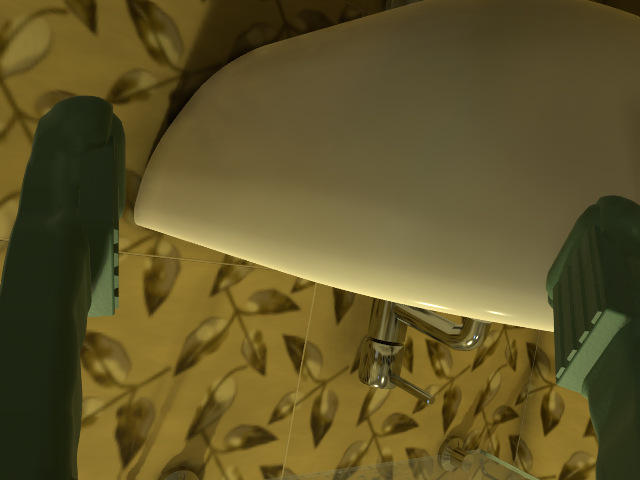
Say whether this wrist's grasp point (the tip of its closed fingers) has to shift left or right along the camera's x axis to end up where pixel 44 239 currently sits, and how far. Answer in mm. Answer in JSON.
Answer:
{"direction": "left", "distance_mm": 50}

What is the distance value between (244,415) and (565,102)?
428 millimetres

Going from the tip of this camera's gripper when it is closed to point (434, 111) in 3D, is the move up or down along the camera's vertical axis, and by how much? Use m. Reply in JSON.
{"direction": "up", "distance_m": 0.050}

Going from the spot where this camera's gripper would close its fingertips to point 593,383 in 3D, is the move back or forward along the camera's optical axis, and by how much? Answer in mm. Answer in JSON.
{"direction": "back", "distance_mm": 27}

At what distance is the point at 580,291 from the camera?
0.12 metres

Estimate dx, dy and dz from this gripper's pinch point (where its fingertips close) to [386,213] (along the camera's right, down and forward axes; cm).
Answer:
(2.2, -0.2, 11.8)

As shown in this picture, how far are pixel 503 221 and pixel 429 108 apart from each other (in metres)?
0.07

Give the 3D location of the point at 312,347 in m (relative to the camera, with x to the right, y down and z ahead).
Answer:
(-0.008, 0.113, 0.611)

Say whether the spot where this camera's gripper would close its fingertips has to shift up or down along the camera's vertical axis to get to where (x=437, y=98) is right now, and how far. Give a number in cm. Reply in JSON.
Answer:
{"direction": "up", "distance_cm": 5.7}

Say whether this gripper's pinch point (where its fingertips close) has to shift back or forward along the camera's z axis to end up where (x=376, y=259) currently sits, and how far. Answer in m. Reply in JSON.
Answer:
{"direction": "forward", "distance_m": 0.115}

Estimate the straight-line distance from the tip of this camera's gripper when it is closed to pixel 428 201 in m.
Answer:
0.12

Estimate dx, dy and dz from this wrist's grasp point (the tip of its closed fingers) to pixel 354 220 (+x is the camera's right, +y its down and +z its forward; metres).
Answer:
(0.008, 0.000, 0.126)

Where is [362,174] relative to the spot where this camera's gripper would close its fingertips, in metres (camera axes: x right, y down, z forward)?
(0.012, -0.021, 0.132)

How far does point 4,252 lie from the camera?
0.43m

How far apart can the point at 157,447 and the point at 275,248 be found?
0.32 m

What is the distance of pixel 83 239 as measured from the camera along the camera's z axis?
0.307ft

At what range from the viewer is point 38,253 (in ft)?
0.28

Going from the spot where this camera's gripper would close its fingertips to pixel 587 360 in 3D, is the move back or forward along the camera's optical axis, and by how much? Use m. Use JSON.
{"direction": "back", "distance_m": 0.026}

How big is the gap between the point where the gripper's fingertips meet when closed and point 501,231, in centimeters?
12.6

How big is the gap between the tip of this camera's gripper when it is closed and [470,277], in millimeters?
119
